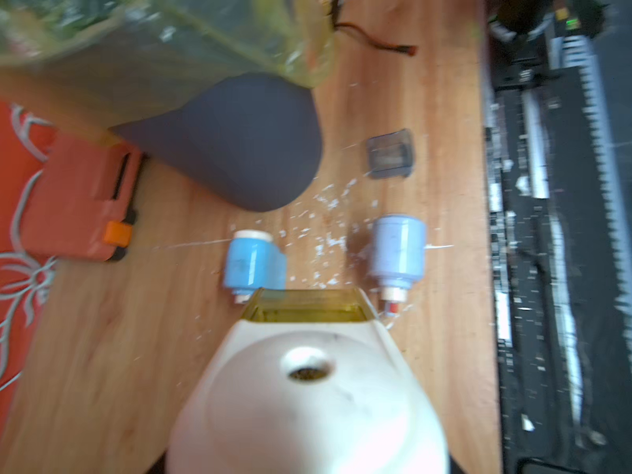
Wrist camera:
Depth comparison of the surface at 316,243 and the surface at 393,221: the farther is the surface at 316,243.
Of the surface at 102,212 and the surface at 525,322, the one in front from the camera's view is the surface at 525,322.
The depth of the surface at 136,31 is 132mm.
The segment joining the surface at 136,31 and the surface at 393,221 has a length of 239mm.
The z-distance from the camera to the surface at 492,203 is 341mm.
